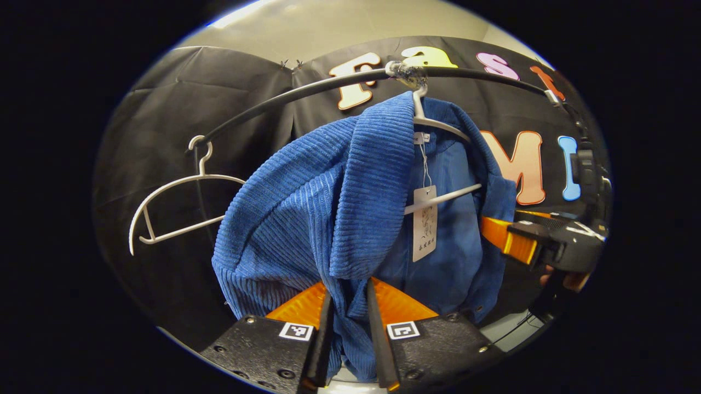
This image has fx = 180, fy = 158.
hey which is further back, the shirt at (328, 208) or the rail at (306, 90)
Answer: rail
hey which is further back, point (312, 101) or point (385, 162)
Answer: point (312, 101)
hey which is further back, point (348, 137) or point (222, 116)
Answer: point (222, 116)
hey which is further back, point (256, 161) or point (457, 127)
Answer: point (256, 161)
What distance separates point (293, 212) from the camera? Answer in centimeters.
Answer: 10.6
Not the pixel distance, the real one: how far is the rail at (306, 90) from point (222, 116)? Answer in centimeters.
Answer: 50.1
